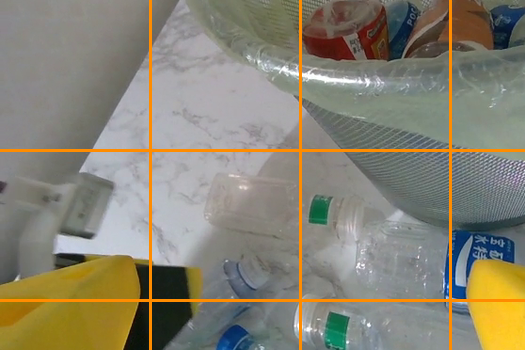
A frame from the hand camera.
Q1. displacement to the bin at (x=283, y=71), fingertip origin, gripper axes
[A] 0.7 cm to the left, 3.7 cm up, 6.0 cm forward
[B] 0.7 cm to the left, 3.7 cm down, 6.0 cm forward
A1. A

